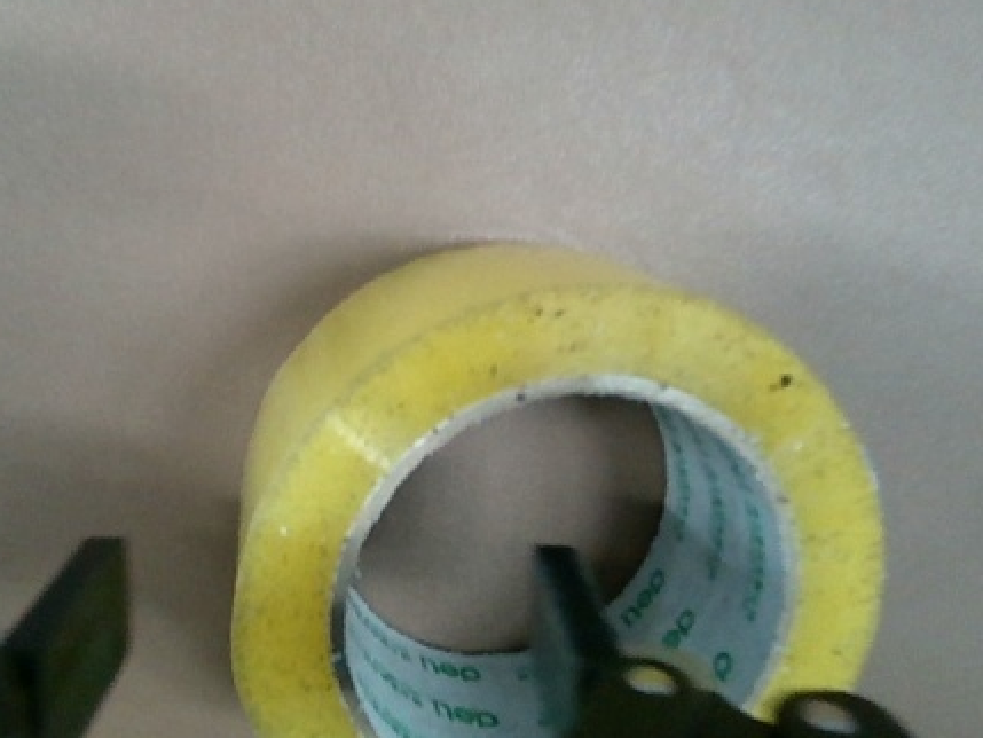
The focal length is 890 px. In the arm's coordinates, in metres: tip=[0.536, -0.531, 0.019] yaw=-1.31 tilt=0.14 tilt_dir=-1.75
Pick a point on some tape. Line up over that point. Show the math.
Tape: pixel (757, 585)
Where the gripper would land: (329, 609)
Offset right in the picture ≈ 0.076 m
Offset up in the picture ≈ 0.006 m
Picture right, in the arm's axes = (cos(yaw), sin(yaw)) = (cos(-1.31), sin(-1.31)) = (0.258, -0.966)
Picture up, in the arm's axes = (-sin(yaw), cos(yaw)) = (0.966, 0.258)
Move = offset right · picture right + offset up · picture up = 0.076 · (0.258, -0.966) + 0.006 · (0.966, 0.258) = (0.025, -0.072) m
New position = tip + move = (0.536, -0.531) + (0.025, -0.072) = (0.561, -0.603) m
Distance to move = √(0.025² + (-0.072)²) = 0.076 m
Lined up before the move (within 0.02 m)? 0.076 ≥ 0.02, so no
